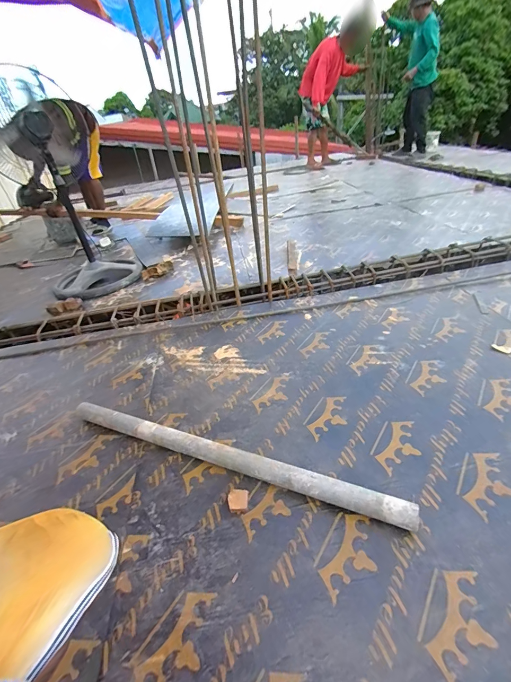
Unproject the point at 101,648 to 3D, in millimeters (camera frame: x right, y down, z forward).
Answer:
(-253, 504, 530)

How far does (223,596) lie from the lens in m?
0.568

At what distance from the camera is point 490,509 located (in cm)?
62.4

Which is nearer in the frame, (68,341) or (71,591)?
(71,591)

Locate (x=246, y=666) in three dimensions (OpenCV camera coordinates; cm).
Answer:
(-1.4, 49.9, 49.5)

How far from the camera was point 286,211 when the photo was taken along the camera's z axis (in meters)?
2.463

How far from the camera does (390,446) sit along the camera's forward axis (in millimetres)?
758

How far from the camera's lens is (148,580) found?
0.602m

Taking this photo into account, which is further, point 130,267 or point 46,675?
point 130,267

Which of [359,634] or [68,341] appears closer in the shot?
[359,634]

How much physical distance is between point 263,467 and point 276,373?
35.7 cm

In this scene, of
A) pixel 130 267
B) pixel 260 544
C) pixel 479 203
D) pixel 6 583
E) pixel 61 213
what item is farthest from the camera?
pixel 61 213

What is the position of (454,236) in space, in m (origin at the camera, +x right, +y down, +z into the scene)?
(1.050, -0.551, 1.709)

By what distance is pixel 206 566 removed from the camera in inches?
23.97

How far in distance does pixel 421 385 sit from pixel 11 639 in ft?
3.037

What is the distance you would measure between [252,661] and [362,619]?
0.187m

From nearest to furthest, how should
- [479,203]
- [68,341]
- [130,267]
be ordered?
[68,341]
[130,267]
[479,203]

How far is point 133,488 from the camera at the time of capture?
75.1 cm

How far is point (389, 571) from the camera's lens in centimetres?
56.8

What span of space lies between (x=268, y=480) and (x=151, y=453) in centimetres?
32.0

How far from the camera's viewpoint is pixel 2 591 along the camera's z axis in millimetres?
322

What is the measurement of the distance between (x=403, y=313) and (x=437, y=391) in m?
0.399

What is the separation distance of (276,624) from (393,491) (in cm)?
32.7
